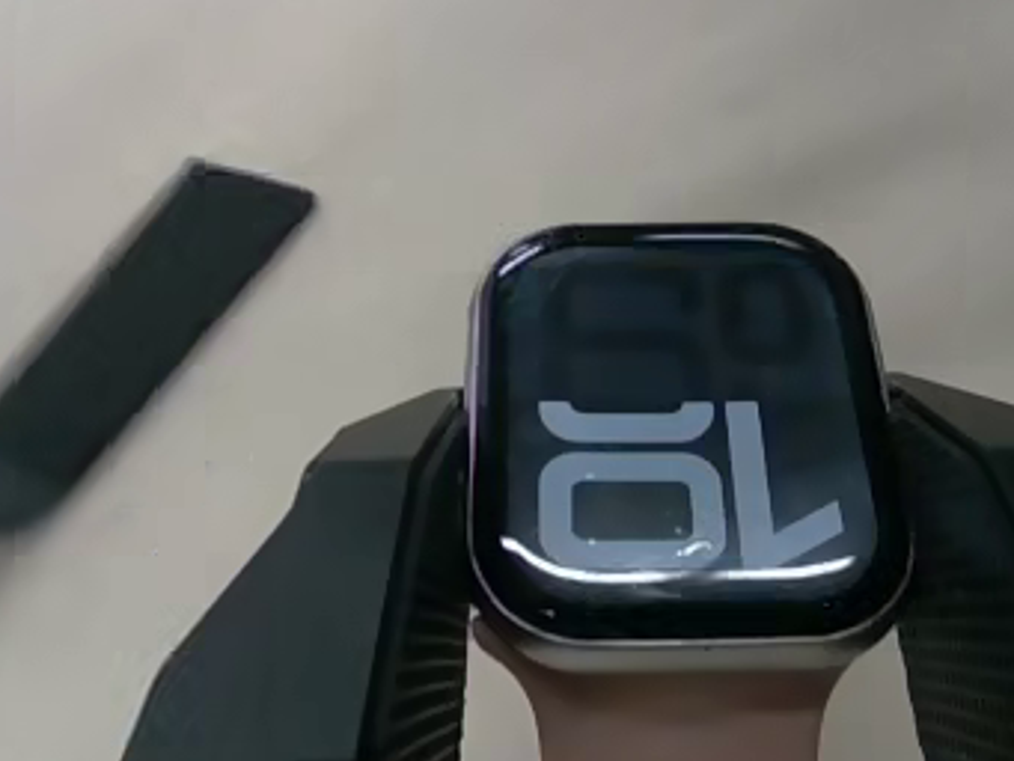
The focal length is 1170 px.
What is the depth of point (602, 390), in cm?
9.3
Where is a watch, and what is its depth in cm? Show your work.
Position in the image: (688, 539)
Endpoints: (483, 628), (887, 628)
Apparent size = 887 − 483 = 404 px
Real size ≈ 2.9 cm
Depth = focal length × real size ÷ apparent size = 1170 × 2.9 ÷ 404 = 8.4 cm
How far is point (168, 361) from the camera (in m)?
0.302
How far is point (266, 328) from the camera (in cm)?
29.6
